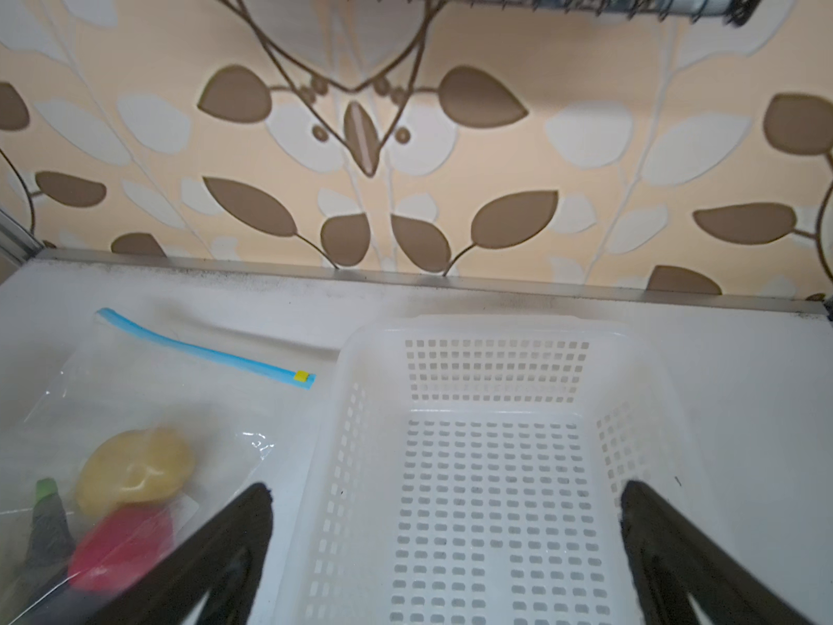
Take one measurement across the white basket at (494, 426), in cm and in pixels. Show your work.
Real span ≈ 26.1 cm
Edge pixels: (312, 470), (701, 470)
Apparent span = 701 - 312 = 389 px
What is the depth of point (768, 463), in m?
0.33
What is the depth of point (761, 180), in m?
0.35
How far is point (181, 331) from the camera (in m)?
0.44
